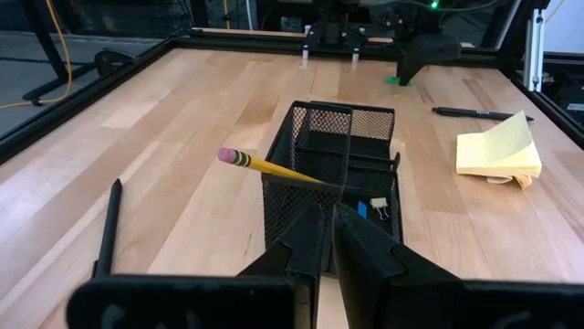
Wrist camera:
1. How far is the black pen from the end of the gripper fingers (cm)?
43.1
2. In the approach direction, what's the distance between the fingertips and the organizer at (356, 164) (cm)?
18.1
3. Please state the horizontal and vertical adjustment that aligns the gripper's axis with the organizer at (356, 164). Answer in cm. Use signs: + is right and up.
[+5.0, -4.1]
